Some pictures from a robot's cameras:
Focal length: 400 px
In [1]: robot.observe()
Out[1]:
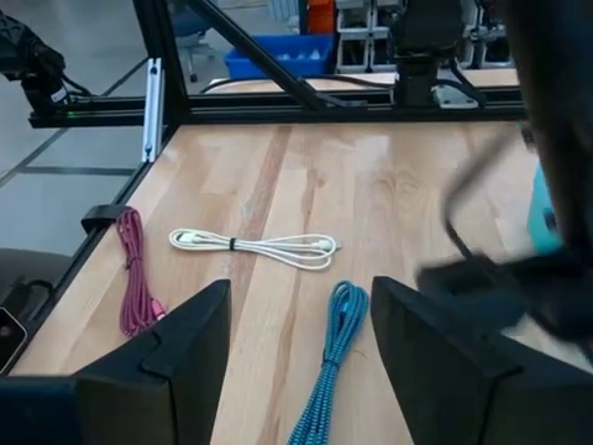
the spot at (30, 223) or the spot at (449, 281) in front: The spot at (449, 281)
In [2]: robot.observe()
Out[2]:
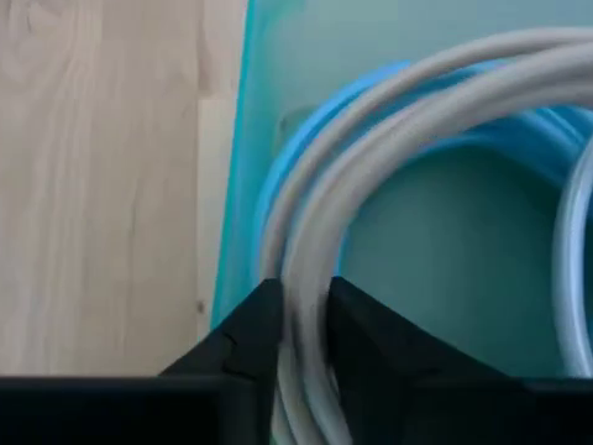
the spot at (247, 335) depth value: 71 mm
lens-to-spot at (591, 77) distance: 97 mm
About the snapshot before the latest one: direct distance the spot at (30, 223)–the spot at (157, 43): 1729 mm
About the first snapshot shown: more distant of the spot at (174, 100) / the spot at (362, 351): The spot at (174, 100)
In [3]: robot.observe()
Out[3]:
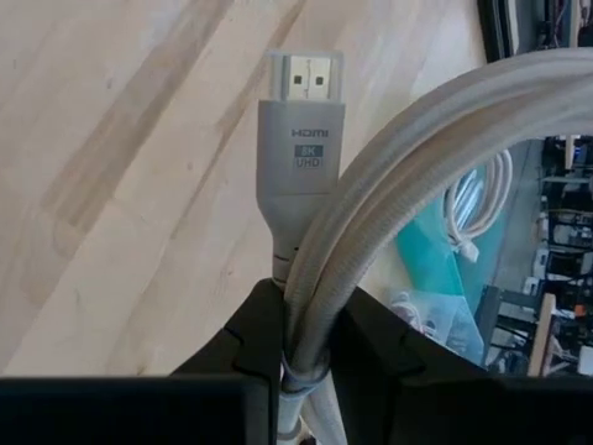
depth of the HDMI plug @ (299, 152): 89 mm
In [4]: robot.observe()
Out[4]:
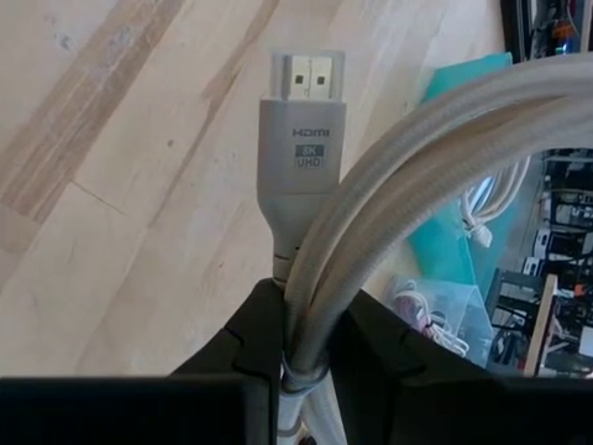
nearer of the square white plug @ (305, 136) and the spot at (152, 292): The square white plug @ (305, 136)
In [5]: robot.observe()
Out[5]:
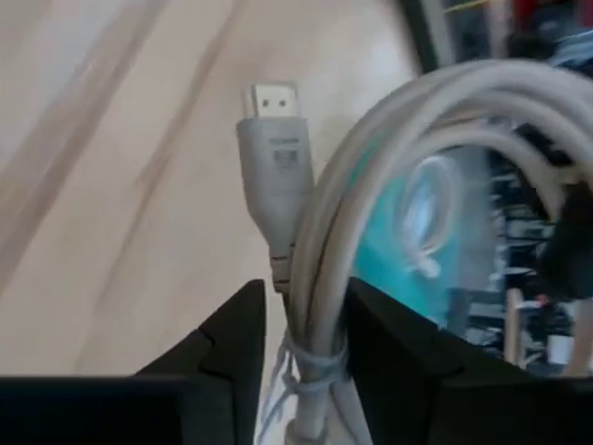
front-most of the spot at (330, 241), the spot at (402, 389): The spot at (402, 389)
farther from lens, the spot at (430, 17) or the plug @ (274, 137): The spot at (430, 17)
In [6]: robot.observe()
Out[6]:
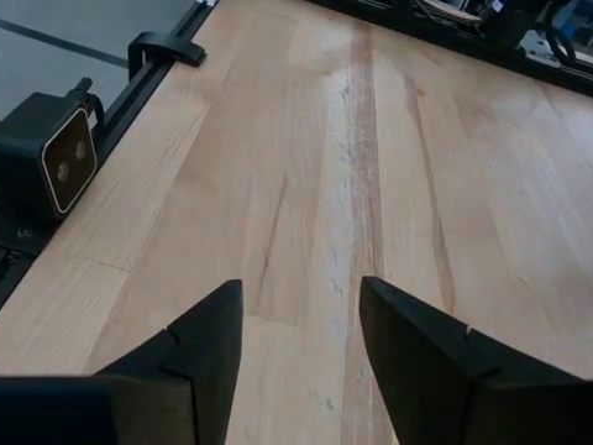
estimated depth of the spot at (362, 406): 193 mm
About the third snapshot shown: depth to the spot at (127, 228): 207 mm
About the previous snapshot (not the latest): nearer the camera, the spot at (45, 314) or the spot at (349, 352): The spot at (349, 352)
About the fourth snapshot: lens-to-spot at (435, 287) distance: 476 mm
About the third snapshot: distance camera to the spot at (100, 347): 205 mm
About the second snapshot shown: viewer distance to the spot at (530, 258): 144 mm
